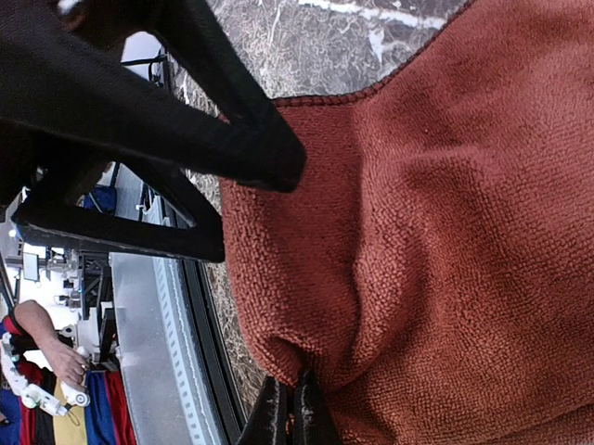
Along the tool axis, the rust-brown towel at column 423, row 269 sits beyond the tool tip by 1.2 cm.
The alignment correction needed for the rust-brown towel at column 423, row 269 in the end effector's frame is 4.0 cm right and 3.6 cm up.
